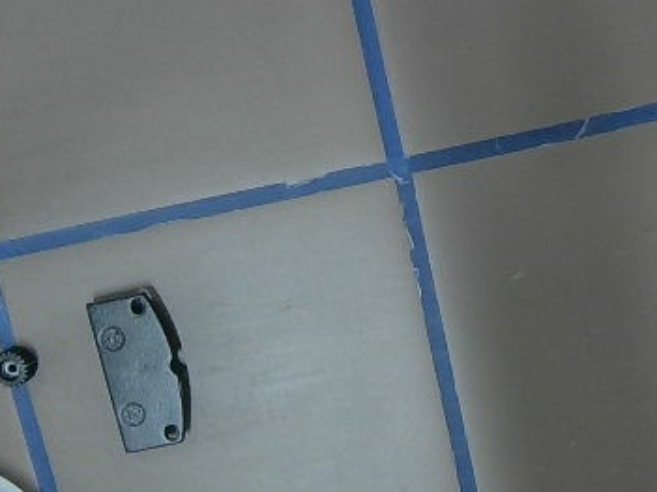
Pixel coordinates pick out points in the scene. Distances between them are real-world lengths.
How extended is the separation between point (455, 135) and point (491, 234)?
2.31 inches

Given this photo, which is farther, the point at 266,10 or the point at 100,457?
the point at 100,457

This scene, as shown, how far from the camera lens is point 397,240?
1.590 ft

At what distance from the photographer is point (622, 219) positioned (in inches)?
18.47

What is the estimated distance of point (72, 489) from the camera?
52.8 centimetres

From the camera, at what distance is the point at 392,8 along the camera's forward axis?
1.530 feet

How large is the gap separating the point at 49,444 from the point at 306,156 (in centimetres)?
22.5

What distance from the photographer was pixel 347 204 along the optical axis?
19.09 inches

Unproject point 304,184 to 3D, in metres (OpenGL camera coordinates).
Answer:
(-0.013, 0.034, -0.486)

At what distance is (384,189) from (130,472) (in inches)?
8.77

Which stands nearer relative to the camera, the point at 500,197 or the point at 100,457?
the point at 500,197

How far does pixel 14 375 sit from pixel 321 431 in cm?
17.5

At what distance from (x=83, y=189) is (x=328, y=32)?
0.161 metres

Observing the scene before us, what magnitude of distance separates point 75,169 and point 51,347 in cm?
10.3

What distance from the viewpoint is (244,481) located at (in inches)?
20.32

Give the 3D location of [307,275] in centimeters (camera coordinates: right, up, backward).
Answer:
(-1.1, -1.7, -49.3)

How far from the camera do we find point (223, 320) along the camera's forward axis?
0.502 metres

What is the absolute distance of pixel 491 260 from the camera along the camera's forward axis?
0.481 metres

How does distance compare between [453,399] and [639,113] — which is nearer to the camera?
[639,113]

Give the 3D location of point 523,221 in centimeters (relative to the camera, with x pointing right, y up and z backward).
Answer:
(10.8, 1.4, -47.5)

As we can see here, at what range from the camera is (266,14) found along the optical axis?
1.555 ft
